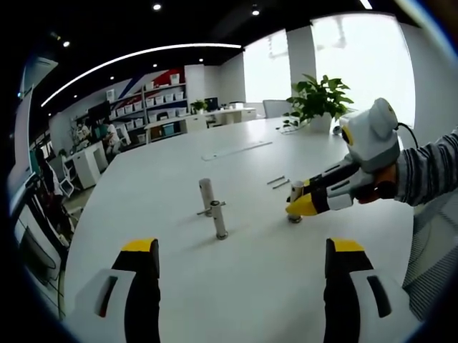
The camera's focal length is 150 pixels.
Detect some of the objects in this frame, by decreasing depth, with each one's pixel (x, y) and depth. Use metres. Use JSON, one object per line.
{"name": "white storage bin", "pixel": [182, 111], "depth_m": 4.547}
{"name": "white storage bin", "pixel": [171, 113], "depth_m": 4.418}
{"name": "white storage bin", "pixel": [168, 98], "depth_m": 4.147}
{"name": "white storage bin", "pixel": [174, 78], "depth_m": 4.053}
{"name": "white storage bin", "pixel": [159, 99], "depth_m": 4.022}
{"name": "white storage bin", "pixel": [139, 122], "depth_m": 4.001}
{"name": "white storage bin", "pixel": [138, 105], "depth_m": 3.800}
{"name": "white storage bin", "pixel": [120, 111], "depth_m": 3.598}
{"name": "green potted plant", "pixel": [199, 106], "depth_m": 3.048}
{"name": "gray office chair", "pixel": [273, 108], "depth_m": 1.644}
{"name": "green potted plant", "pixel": [313, 102], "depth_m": 0.700}

